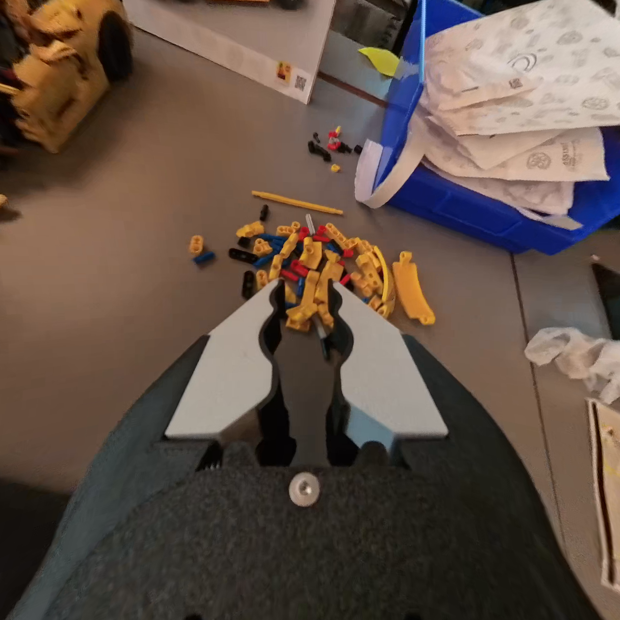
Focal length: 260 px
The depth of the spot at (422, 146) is 225 mm.
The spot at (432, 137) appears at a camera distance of 265 mm.
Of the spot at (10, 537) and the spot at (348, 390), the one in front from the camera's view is the spot at (348, 390).
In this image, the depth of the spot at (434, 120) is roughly 258 mm.
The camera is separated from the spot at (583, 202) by 256 mm.
